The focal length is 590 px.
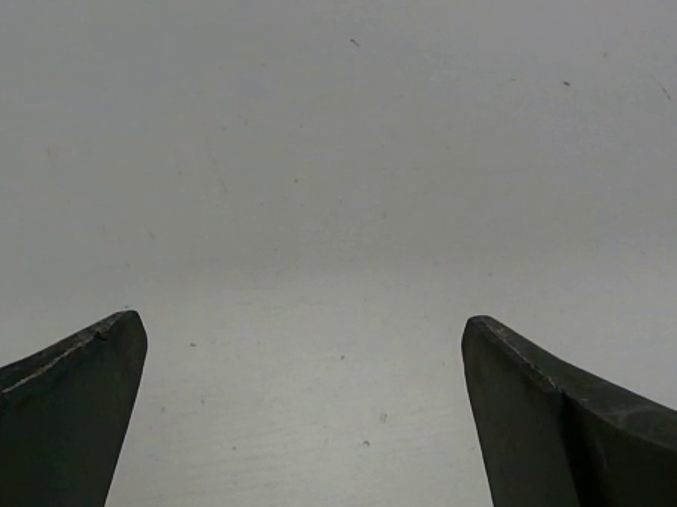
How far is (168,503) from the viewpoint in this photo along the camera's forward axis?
31.4 cm

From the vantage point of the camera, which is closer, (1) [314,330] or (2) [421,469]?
(2) [421,469]

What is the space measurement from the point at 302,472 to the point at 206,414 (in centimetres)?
6.6

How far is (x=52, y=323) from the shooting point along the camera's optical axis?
34.6 centimetres

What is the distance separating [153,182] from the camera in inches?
16.05

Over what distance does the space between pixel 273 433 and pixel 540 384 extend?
272 millimetres

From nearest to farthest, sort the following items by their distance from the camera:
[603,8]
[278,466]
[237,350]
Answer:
1. [278,466]
2. [237,350]
3. [603,8]

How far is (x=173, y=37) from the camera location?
18.74 inches

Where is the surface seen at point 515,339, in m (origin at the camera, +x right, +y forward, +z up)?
(0.037, 0.122, -0.018)

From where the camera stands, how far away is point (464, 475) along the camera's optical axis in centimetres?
35.7

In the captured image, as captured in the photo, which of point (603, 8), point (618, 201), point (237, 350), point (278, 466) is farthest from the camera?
point (603, 8)

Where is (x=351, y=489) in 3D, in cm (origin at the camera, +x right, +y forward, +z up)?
(0.8, 33.8, -13.8)

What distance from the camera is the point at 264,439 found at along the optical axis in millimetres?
341

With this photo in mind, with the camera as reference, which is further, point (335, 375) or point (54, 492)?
point (335, 375)

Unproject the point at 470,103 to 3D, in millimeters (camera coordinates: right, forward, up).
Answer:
(116, 516, 131)

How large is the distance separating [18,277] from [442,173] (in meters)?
0.314

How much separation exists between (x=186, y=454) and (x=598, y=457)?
29.2 centimetres

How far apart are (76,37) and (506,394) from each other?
18.16 inches

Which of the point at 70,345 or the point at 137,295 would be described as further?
the point at 137,295

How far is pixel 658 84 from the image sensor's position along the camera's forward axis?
58.8 centimetres

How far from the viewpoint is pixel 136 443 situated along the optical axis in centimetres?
32.4

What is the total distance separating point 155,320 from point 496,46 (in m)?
0.408

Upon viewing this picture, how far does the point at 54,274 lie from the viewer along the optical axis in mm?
360
